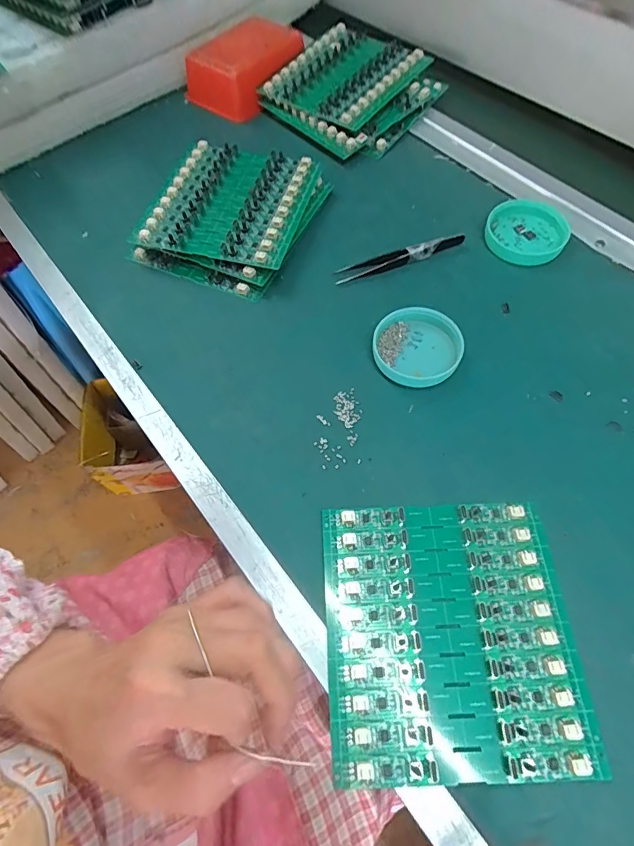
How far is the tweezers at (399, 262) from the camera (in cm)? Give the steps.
Edges: (335, 282), (464, 240)
True size across the line of sight ~ 11.5 cm
Size in pixels = sqrt((464 - 335)**2 + (282 - 240)**2) = 136 px
Focal length ~ 450 px
Distance = focal length * true size / size in pixels = 450 * 11.5 / 136 = 38.1 cm
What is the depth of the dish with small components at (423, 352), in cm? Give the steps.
Edges: (371, 347), (464, 347)
True size across the line of sight ~ 7.0 cm
Size in pixels = 464 - 371 = 93 px
Distance = focal length * true size / size in pixels = 450 * 7.0 / 93 = 33.9 cm
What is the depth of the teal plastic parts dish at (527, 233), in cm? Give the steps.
Edges: (483, 234), (571, 234)
True size across the line of sight ~ 7.7 cm
Size in pixels = 571 - 483 = 88 px
Distance = focal length * true size / size in pixels = 450 * 7.7 / 88 = 39.4 cm
